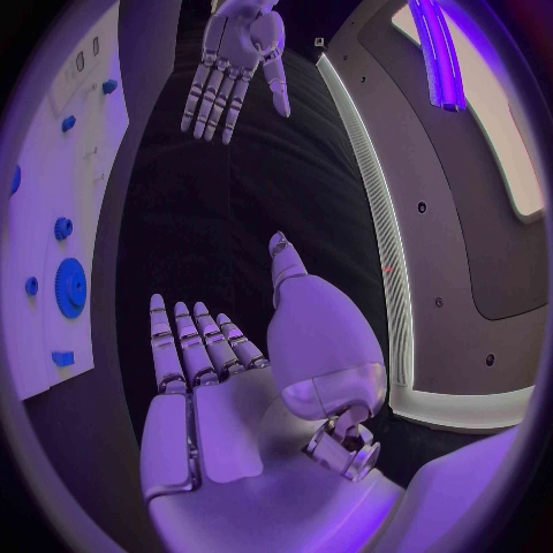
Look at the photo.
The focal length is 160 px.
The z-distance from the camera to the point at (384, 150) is 101.2 cm.
